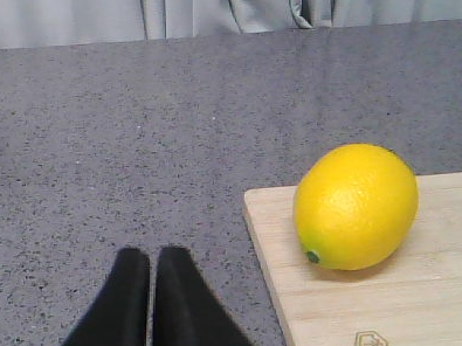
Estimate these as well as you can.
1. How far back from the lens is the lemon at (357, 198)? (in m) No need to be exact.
0.33
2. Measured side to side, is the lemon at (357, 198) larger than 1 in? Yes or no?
Yes
